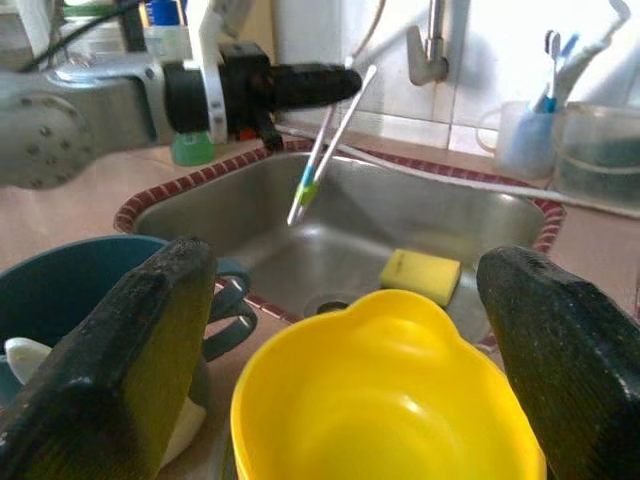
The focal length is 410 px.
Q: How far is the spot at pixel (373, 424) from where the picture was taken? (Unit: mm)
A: ~186mm
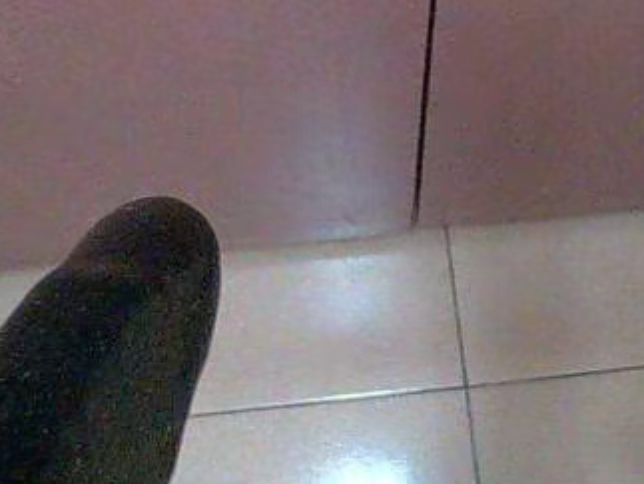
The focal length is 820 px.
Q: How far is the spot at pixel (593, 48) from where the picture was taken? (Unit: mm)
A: ~396mm
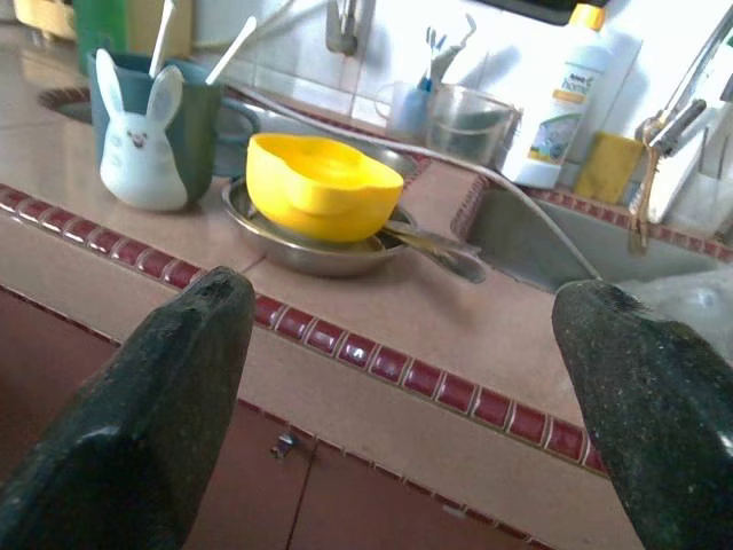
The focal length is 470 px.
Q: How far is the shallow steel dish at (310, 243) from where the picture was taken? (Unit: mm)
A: ~294mm
